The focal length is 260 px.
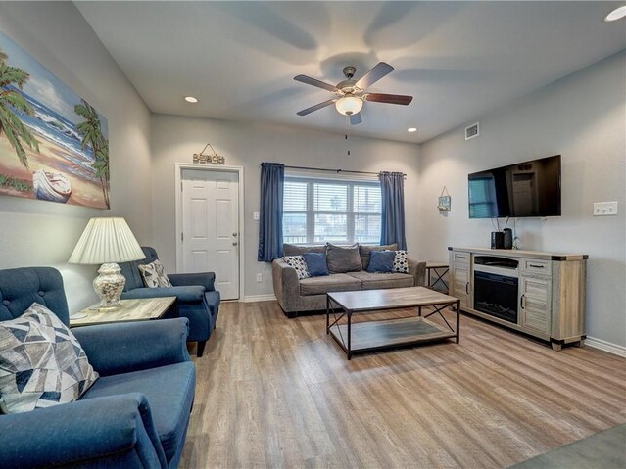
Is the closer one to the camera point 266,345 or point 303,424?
point 303,424

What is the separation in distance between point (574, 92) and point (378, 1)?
8.06ft

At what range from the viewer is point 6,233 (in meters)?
1.29

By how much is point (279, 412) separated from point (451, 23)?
3.09 m

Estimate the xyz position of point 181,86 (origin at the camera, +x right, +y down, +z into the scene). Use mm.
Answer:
(-1494, -1684, 2979)

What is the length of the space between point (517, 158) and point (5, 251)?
4.68 meters

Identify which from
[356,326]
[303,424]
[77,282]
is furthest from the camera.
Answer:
[356,326]

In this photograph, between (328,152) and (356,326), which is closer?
(356,326)

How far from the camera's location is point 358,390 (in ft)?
6.26

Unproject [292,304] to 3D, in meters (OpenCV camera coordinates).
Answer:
(-0.26, 0.89, 3.35)

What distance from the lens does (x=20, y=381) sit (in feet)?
3.02

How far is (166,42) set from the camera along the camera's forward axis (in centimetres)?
226

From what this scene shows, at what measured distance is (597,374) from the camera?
2088mm

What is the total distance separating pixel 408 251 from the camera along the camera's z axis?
4929mm

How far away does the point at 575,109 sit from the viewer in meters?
2.74

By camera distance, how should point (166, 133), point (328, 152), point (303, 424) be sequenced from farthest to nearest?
point (328, 152) > point (166, 133) > point (303, 424)

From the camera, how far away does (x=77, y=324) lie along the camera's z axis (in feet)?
5.11

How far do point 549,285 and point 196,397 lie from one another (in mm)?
3269

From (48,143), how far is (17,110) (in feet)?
0.81

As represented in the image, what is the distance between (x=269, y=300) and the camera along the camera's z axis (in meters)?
4.17

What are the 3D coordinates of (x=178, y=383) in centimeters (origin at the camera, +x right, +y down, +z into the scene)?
(-62, 69, 122)

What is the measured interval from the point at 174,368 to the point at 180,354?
0.28 ft

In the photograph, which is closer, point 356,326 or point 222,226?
point 356,326
